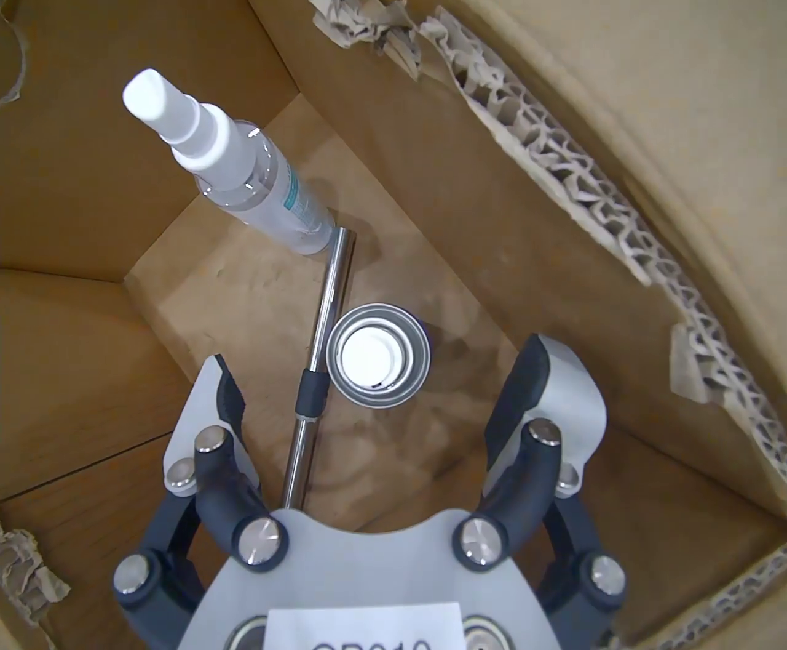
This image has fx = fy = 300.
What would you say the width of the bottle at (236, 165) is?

Approx. 3.7 cm.

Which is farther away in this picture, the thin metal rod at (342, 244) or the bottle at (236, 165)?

The thin metal rod.

